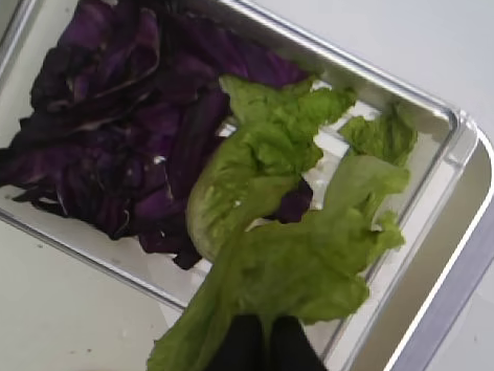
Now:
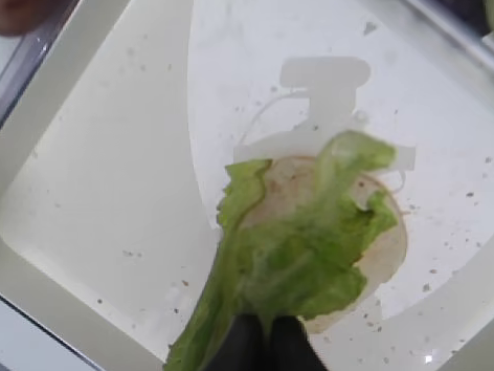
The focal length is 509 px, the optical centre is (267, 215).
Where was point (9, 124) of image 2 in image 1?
out of view
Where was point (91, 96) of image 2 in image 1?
out of view
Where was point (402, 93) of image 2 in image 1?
[152, 313]
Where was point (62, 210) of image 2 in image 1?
out of view
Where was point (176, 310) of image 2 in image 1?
out of view
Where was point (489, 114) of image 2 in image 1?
hidden
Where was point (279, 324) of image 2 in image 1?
on the gripper
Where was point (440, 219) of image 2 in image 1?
out of view
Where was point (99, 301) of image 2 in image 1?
out of view
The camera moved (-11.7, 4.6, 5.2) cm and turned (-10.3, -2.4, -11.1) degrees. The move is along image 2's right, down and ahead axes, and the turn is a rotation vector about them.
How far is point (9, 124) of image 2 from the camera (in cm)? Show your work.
Match in image 1: out of view, so can't triangulate
Estimated depth: about 24.7 cm
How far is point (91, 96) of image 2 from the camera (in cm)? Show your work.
Match in image 1: out of view, so can't triangulate
Estimated depth: about 25.0 cm
